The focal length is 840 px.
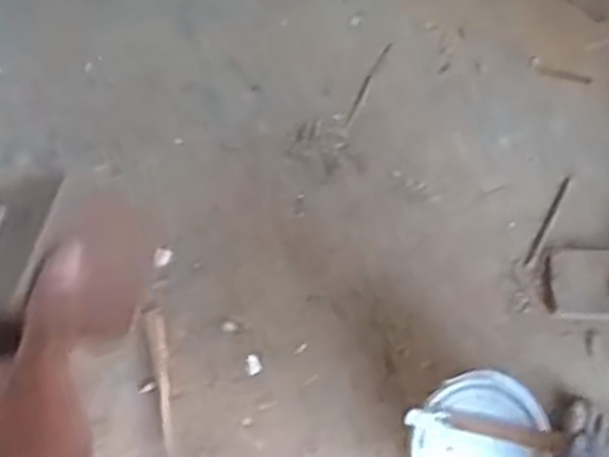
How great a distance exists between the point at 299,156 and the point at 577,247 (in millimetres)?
516

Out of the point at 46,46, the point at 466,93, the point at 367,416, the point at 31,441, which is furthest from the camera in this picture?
the point at 46,46

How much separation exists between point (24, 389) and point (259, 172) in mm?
1119

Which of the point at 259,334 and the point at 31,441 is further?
the point at 259,334

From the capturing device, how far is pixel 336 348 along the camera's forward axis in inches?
55.82

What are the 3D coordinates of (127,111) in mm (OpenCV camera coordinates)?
(-324, -224, 1638)

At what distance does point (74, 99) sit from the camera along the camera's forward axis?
1.660 metres

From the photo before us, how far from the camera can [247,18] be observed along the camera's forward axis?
1640 millimetres

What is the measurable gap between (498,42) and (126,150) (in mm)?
723

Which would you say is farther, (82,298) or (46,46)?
(46,46)

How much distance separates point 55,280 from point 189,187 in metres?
1.111

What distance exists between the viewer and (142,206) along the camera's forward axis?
156.8cm

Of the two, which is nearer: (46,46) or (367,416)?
(367,416)

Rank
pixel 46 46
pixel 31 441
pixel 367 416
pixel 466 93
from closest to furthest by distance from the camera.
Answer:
pixel 31 441 < pixel 367 416 < pixel 466 93 < pixel 46 46

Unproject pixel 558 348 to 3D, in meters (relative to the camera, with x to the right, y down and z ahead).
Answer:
(0.410, 0.193, 1.357)

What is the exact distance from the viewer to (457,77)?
154.2 cm

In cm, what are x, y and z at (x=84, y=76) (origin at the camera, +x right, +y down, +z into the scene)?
(-41.3, -29.7, 167.7)

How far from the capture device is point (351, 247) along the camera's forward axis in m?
1.450

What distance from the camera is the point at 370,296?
4.657 feet

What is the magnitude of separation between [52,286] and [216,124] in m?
1.156

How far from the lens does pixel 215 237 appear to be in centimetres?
152.1

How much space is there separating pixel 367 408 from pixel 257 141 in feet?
1.678

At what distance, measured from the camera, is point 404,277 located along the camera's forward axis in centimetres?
141.9
